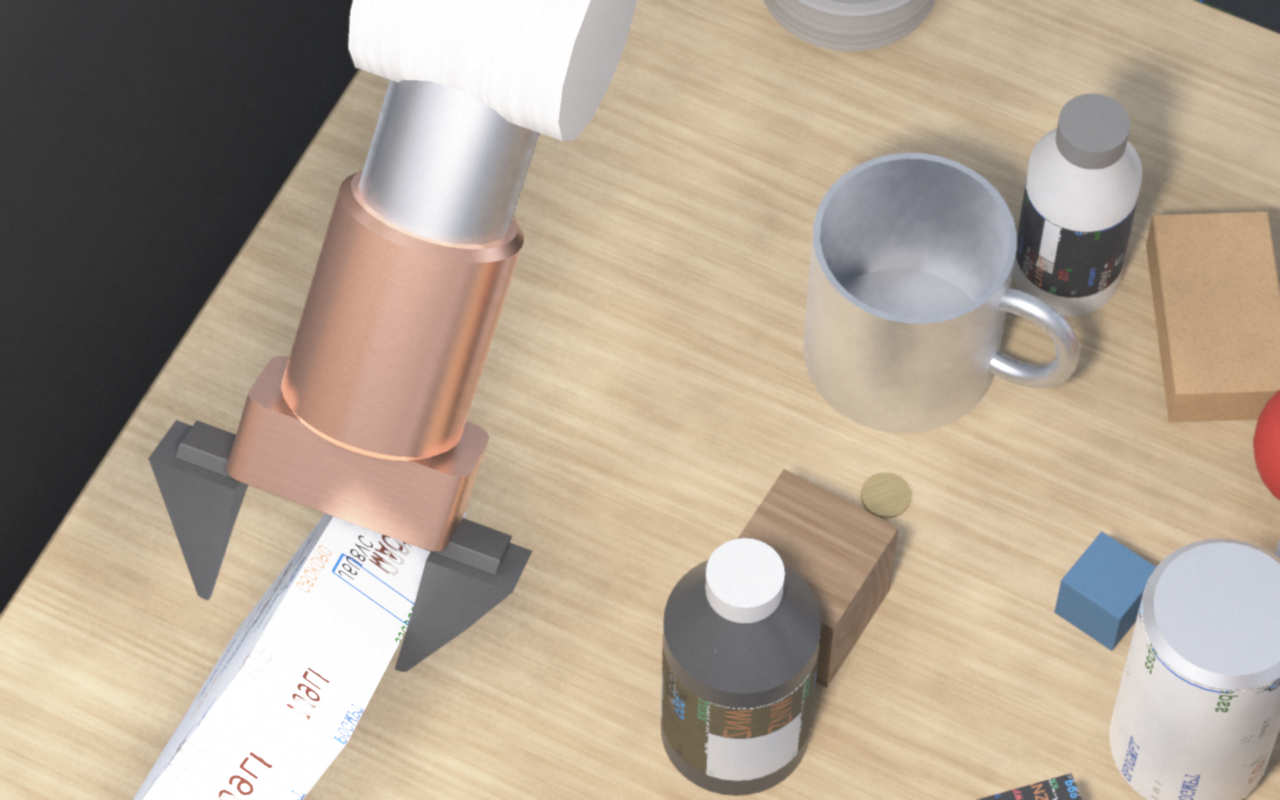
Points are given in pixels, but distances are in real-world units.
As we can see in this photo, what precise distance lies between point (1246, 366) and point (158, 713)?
48.6 centimetres

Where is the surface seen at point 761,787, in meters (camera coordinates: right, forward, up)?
(0.050, 1.587, -0.159)

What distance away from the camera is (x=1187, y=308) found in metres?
1.682

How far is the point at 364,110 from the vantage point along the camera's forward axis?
5.784ft

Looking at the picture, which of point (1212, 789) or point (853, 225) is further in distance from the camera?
point (853, 225)

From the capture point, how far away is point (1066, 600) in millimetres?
1618

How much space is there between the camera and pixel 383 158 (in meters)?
1.195

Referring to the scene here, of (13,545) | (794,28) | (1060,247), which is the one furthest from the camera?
(13,545)

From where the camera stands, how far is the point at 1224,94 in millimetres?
1771

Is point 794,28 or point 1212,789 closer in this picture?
point 1212,789

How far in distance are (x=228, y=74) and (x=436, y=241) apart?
0.827 m

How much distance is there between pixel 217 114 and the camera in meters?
2.008

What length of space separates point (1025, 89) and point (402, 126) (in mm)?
638

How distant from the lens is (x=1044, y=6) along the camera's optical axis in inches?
70.69

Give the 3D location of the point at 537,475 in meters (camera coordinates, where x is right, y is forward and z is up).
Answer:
(-0.044, 1.666, -0.032)

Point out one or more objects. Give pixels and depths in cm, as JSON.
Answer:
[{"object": "box", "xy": [295, 671], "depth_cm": 121.5}]

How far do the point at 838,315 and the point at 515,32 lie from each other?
490mm

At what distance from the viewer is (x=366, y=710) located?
1.609 m
